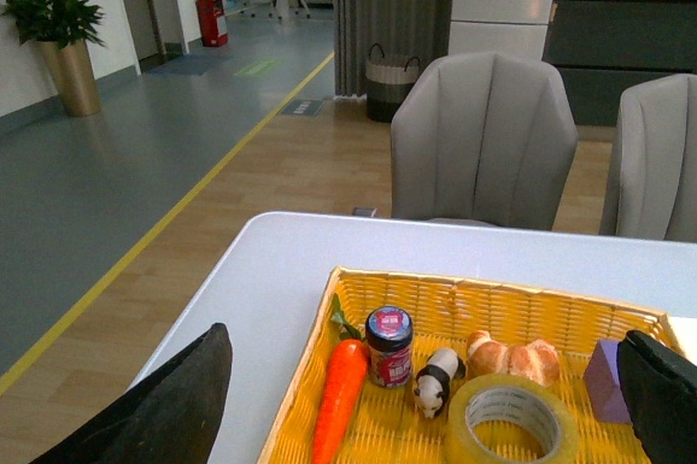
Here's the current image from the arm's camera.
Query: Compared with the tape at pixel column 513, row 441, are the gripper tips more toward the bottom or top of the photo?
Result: Top
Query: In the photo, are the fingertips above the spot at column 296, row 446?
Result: Yes
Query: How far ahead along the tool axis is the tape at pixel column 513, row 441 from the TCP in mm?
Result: About 225 millimeters
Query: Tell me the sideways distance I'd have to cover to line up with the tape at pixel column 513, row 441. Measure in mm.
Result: Right by 124 millimeters
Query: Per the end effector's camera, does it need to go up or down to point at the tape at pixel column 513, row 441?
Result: Down
